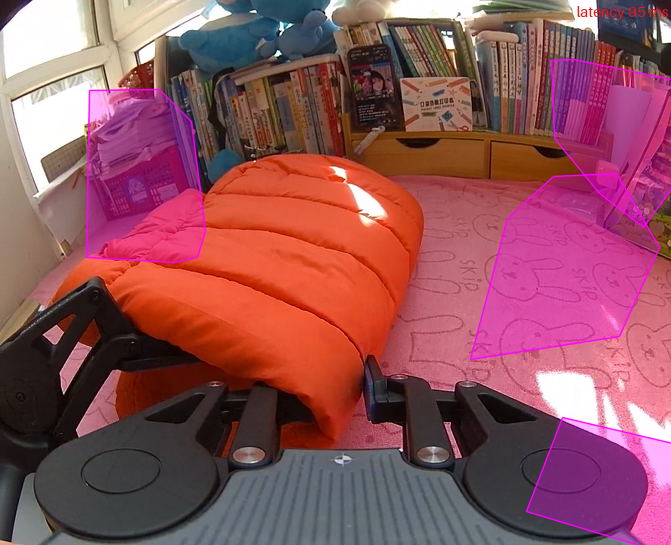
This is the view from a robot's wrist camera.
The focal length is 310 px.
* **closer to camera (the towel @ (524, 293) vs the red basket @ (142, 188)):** The towel.
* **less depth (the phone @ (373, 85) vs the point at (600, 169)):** The point at (600, 169).
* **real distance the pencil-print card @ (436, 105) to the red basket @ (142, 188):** 68 cm.
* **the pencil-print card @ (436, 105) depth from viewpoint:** 42 cm.
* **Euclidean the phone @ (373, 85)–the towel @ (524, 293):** 42 cm.
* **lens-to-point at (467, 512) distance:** 4 cm.
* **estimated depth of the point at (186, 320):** 10 cm.
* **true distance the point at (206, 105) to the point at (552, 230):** 64 cm.
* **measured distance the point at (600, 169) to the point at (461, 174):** 24 cm.
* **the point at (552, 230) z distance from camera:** 34 cm.
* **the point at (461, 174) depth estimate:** 48 cm.
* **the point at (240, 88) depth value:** 50 cm.
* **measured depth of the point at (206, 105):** 51 cm.
